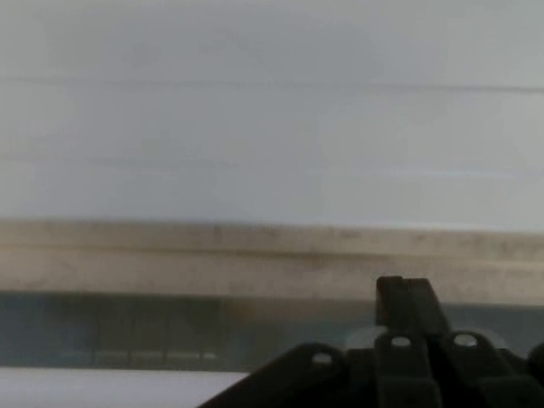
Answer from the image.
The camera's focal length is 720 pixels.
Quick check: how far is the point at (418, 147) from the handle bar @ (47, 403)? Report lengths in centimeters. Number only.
13.8
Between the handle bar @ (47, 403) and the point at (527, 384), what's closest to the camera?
point at (527, 384)
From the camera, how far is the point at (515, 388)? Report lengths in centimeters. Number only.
11.4
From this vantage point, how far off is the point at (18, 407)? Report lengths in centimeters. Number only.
20.7
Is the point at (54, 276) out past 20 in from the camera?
nope
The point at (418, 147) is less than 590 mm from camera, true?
yep
